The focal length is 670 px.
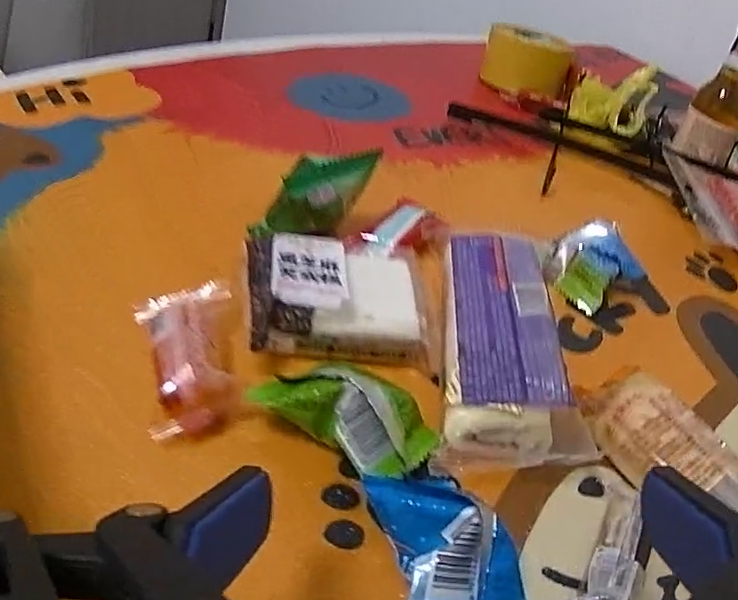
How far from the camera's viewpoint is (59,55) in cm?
82.2

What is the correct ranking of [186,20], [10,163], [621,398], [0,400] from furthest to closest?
[186,20], [10,163], [621,398], [0,400]

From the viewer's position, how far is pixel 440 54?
612 millimetres

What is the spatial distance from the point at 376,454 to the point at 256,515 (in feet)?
0.279

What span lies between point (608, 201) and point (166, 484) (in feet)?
1.134

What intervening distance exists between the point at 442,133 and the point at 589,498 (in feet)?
0.997

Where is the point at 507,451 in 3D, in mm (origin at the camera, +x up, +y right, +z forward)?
(-55, 50, 233)

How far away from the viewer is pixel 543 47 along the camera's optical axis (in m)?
0.534

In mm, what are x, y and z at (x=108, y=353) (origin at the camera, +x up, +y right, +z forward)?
(-21, -105, 250)

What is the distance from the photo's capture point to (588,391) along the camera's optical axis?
0.913ft

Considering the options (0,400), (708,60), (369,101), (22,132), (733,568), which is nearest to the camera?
(733,568)

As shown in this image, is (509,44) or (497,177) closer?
(497,177)

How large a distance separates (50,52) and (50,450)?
2.658 feet

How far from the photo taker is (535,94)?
0.538 metres

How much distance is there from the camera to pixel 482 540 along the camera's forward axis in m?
0.184

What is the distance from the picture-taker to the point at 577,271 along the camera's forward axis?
32.8cm

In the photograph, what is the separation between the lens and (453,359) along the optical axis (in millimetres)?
249

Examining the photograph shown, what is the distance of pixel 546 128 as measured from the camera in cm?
51.4

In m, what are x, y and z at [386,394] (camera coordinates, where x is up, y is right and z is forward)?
(-0.032, 0.006, 0.222)

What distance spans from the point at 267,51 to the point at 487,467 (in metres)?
0.431

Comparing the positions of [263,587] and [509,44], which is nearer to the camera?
[263,587]

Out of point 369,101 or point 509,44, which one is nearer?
point 369,101

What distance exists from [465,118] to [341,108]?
3.67 inches
